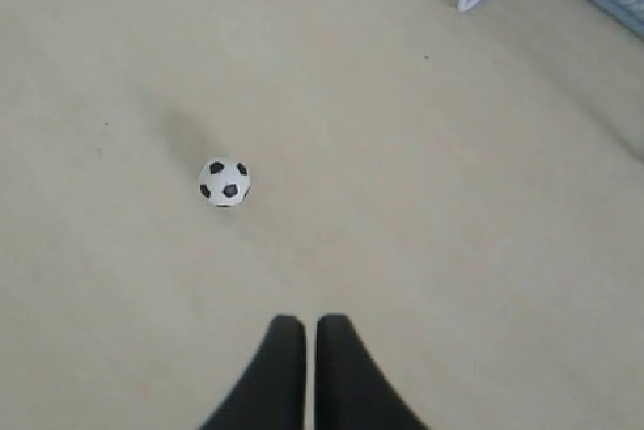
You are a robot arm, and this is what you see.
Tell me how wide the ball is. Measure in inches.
1.3
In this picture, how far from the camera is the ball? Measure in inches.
16.7
